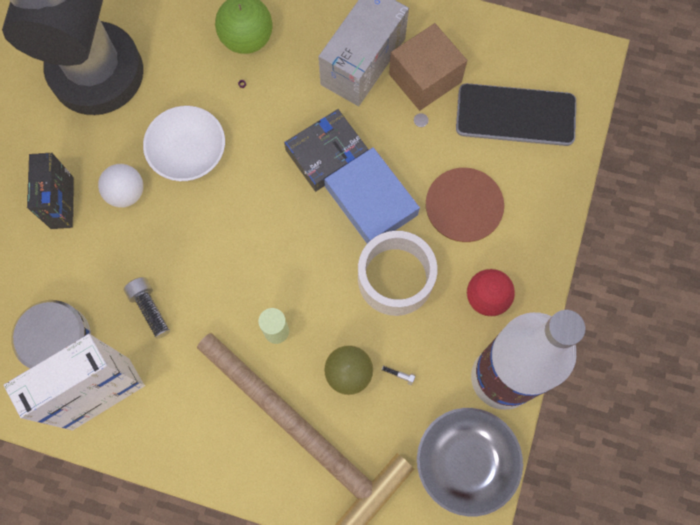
Prompt: Distance between the box seen at 325,148 and the coaster seen at 465,205 please
Report lengths in cm.
Response: 19.0 cm

Prompt: Distance between the spot at 527,130 and the spot at 164,285 please
Report lengths in cm.
Response: 49.9 cm

Prompt: Distance between the spot at 356,475 and the spot at 670,67 please
Report lengths in cm.
Response: 159.8 cm

Prompt: Distance between the spot at 565,363 and the spot at 685,254 please
Report lengths in cm.
Response: 133.4 cm

